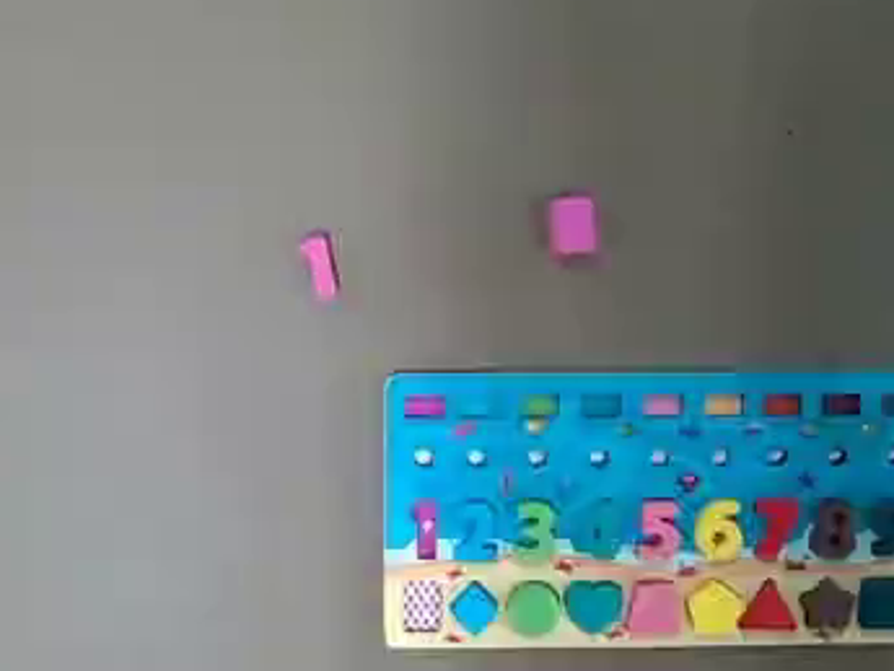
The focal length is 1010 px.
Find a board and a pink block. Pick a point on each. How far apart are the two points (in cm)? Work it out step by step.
Board: at (566, 509), depth ~ 63.4 cm
Pink block: at (571, 213), depth ~ 60.1 cm
Offset in the image plane ~ 18.0 cm
Depth offset = 63.4 - 60.1 = 3.3 cm
Distance = sqrt(offset in the image plane**2 + depth offset**2) = sqrt(18.0**2 + 3.3**2) = 18.3 cm
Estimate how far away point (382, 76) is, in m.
0.597
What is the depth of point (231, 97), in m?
0.598
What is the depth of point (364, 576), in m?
0.644
